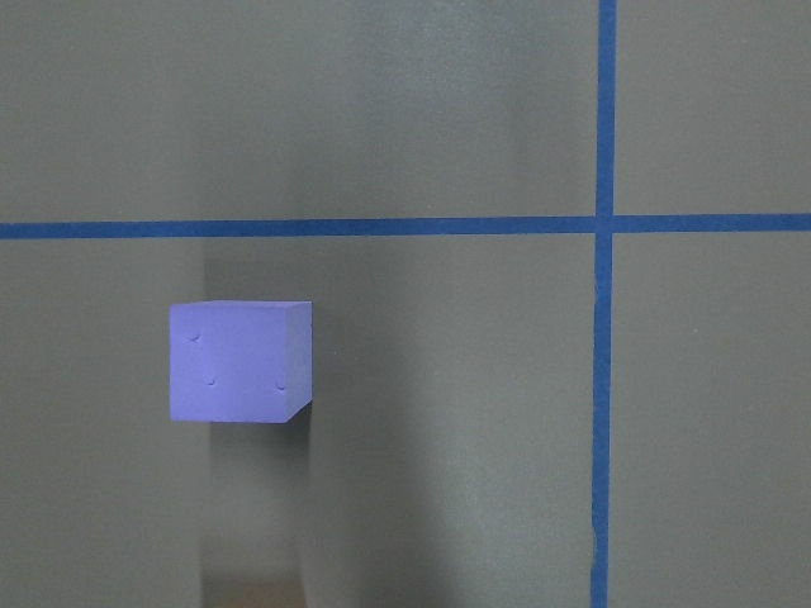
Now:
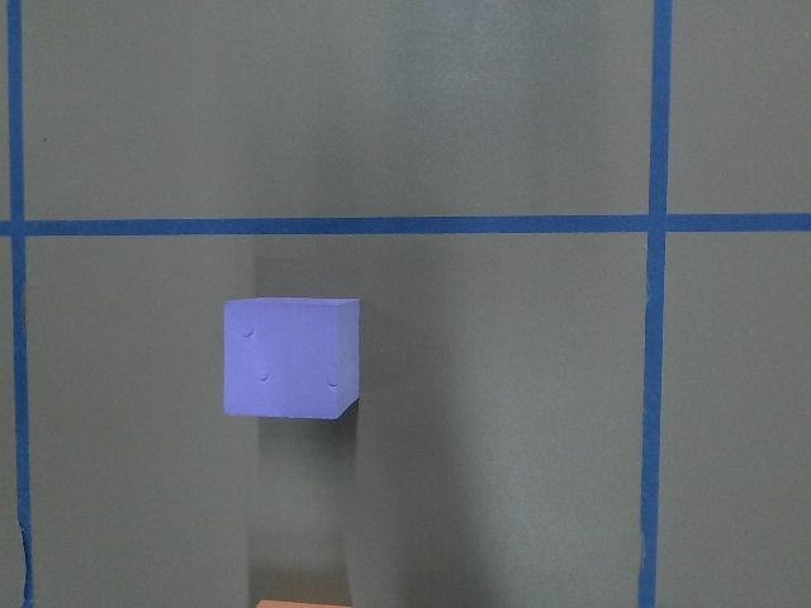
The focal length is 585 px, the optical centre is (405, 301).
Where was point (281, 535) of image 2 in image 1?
[235, 542]
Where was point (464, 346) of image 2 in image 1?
[417, 347]
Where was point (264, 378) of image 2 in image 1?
[211, 382]
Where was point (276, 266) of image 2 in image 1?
[227, 269]
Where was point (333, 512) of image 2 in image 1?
[287, 517]
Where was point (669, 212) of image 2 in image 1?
[616, 213]
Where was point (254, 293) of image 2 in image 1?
[204, 296]
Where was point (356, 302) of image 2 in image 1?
[308, 304]
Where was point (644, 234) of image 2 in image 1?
[591, 236]
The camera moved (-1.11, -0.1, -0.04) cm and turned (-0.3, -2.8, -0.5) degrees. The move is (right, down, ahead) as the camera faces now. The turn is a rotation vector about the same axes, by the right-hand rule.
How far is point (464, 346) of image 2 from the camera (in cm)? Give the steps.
Match in image 1: (417, 347)
Lens distortion: small
Corrected for the turn = (417, 347) rotated by (0.3, 2.8, 0.5) degrees = (445, 344)
Parallax in x = 445 - 464 = -19 px
Pixels from centre = 445 - 405 = 40 px
Depth = (focal length * move right - pixels from centre * move ahead) / parallax = (585 * (-1.11) - 40 * (-0.04)) / (-19) = (-649.35 - (-1.6)) / (-19) = -647.75 / (-19) = 34.1 cm
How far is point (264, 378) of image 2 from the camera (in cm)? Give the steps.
Match in image 1: (211, 382)
Lens distortion: small
Corrected for the turn = (211, 382) rotated by (0.3, 2.8, 0.5) degrees = (242, 376)
Parallax in x = 242 - 264 = -22 px
Pixels from centre = 242 - 405 = -163 px
Depth = (focal length * move right - pixels from centre * move ahead) / parallax = (585 * (-1.11) - (-163) * (-0.04)) / (-22) = (-649.35 - 6.52) / (-22) = -655.87 / (-22) = 29.8 cm
